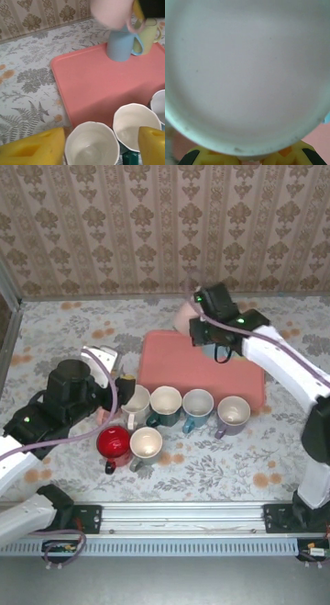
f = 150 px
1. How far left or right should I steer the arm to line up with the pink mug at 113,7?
right 23 millimeters
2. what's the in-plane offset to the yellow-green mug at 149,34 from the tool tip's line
right 150 millimeters, up 2 millimeters
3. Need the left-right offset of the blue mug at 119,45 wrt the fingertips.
right 56 millimeters
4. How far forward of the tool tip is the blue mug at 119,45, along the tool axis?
352 millimeters
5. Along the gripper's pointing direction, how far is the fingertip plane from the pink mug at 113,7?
210 millimeters
